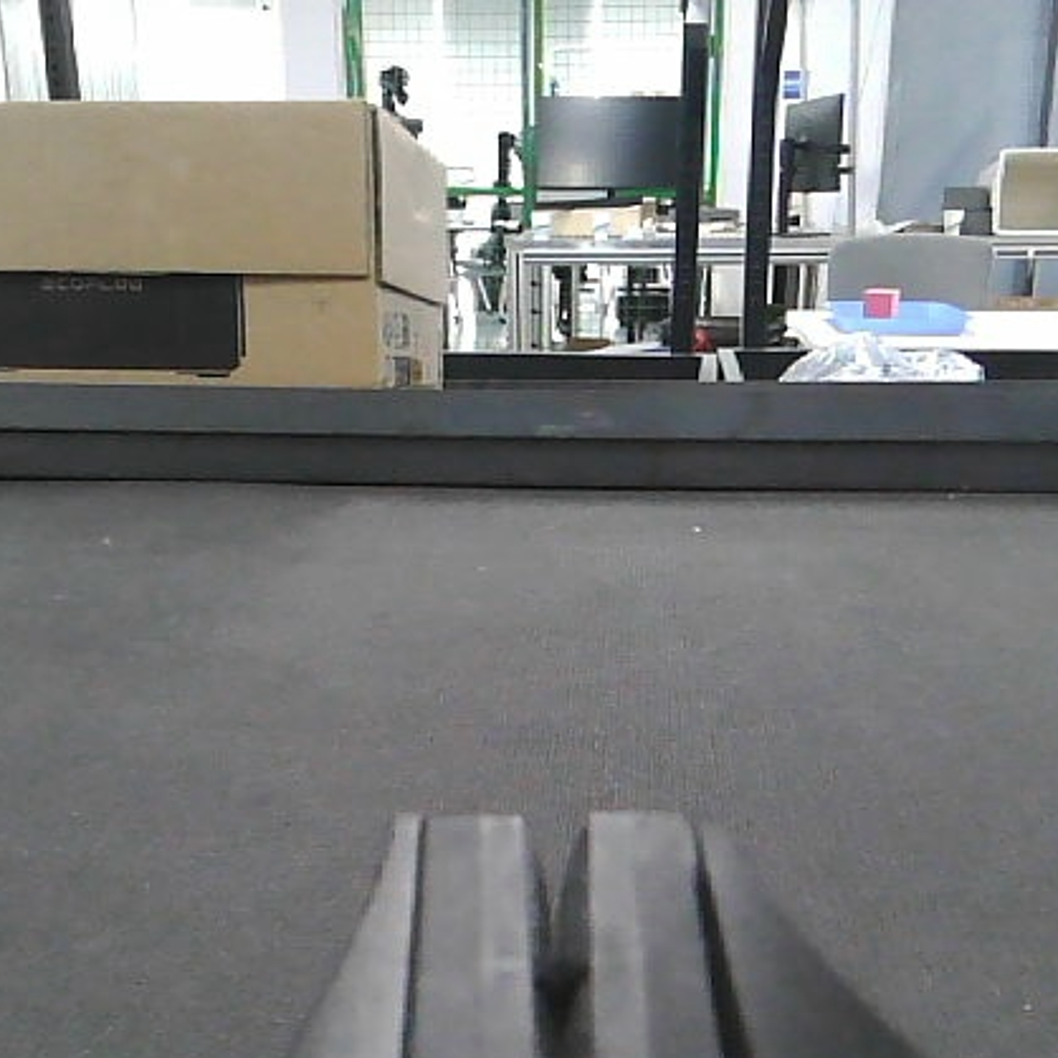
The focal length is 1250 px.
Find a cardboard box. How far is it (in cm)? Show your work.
Pixel: (125, 241)
Edges: (122, 105), (122, 380)
Size in the image = 380 - 105 = 275 px
Physical size ≈ 20.9 cm
Depth = focal length × physical size / size in the image = 1250 × 20.9 / 275 = 95.0 cm
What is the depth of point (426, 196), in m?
1.09
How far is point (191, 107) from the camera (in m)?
0.95
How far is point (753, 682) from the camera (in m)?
0.60
